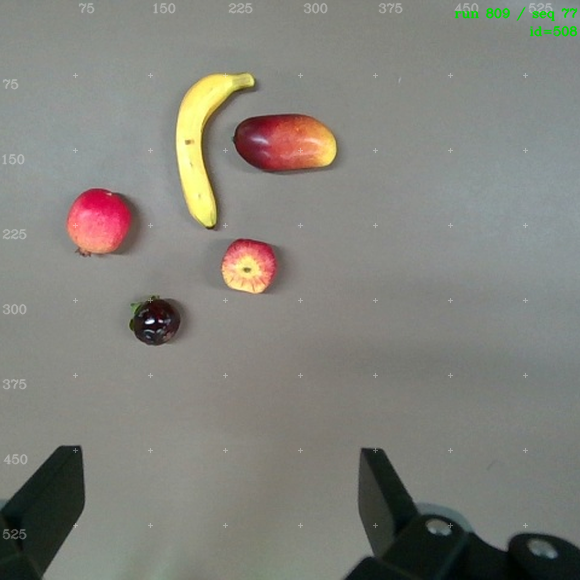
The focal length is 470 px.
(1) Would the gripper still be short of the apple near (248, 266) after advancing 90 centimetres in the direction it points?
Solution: No.
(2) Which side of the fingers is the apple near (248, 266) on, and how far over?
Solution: Right by 0.7 centimetres.
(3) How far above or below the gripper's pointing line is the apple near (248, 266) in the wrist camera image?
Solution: Up by 6.1 centimetres.
